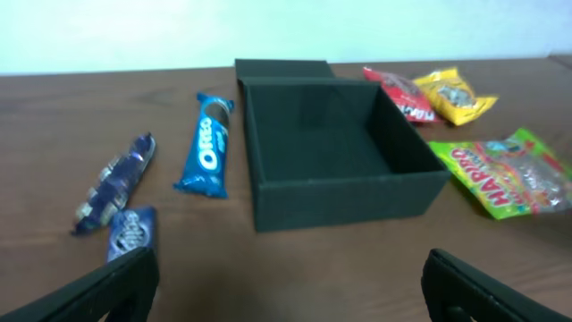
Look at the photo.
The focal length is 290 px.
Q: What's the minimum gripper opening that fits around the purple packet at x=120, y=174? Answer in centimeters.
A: 3.9 centimeters
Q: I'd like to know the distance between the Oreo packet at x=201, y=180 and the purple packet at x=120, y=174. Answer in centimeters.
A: 9.2 centimeters
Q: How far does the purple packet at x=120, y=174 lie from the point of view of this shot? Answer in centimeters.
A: 31.8 centimeters
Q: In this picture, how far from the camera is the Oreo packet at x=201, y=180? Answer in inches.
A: 12.4 inches
